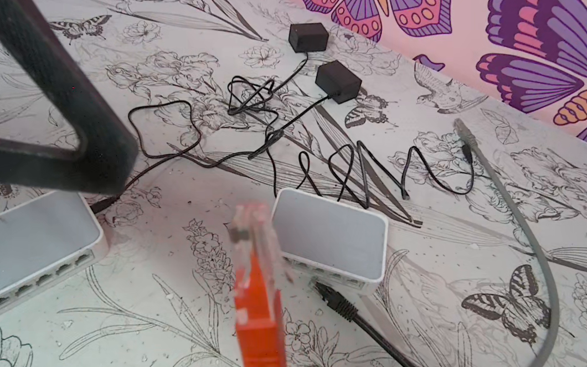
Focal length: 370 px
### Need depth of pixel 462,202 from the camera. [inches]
16 in

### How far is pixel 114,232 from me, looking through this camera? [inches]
13 in

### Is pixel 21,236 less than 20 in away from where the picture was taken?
yes

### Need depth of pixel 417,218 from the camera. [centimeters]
39 cm

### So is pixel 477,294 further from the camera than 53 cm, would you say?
no

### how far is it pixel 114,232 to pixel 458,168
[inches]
15 in

